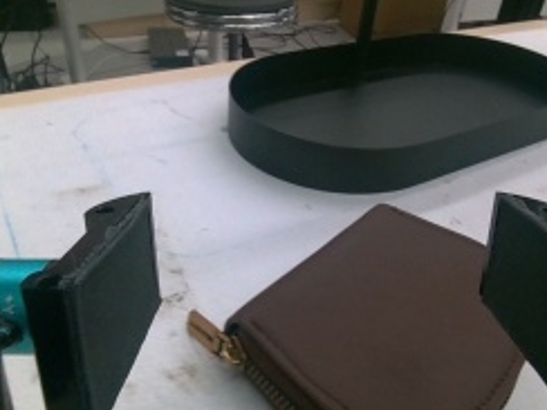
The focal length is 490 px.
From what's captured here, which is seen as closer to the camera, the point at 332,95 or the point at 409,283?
the point at 409,283

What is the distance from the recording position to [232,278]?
0.723 ft

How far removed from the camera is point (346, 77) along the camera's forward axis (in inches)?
16.31

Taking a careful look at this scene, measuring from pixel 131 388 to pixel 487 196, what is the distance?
225 millimetres

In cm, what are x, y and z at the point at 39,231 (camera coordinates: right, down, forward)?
(-11.5, 1.3, 23.8)

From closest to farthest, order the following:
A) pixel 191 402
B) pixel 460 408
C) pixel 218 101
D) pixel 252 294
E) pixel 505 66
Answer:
pixel 460 408
pixel 191 402
pixel 252 294
pixel 218 101
pixel 505 66

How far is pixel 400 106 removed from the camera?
1.270 feet

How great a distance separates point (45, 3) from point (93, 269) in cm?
260.8

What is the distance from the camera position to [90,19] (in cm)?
166.3

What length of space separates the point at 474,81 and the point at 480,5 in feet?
6.295

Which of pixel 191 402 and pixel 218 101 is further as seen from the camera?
pixel 218 101

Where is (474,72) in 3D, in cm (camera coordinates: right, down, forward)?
(18.8, -12.4, 45.6)

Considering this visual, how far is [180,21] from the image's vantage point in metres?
1.098

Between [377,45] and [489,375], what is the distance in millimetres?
336

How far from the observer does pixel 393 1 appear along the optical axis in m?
2.499

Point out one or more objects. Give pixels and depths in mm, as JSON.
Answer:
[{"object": "pouch", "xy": [386, 343], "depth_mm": 161}]

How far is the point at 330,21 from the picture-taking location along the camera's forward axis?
2.873 meters

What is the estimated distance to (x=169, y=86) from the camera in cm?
39.5
